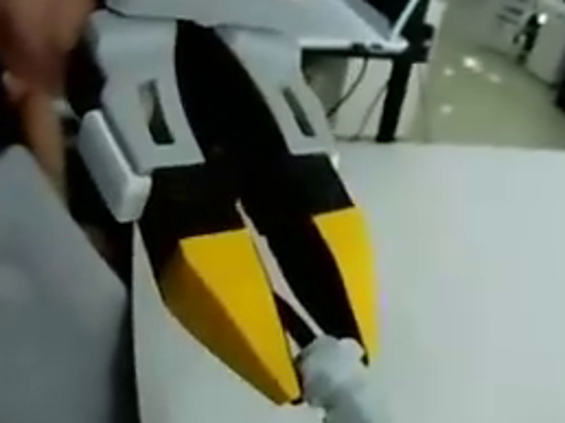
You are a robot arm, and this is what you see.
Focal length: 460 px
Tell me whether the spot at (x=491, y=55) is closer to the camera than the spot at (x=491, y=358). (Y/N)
N.

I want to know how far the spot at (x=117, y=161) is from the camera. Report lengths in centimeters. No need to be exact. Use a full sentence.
The distance from the camera to the spot at (x=117, y=161) is 12 cm.

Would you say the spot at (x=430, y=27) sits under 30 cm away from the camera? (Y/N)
N.

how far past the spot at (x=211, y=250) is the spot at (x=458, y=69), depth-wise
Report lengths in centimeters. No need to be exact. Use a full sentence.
Measured from the camera, the spot at (x=458, y=69) sits behind the spot at (x=211, y=250) by 348 cm.

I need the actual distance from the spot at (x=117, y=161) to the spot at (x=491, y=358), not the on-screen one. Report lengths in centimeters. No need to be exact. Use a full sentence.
A string stretched from the spot at (x=117, y=161) to the spot at (x=491, y=358) would measure 35 cm.

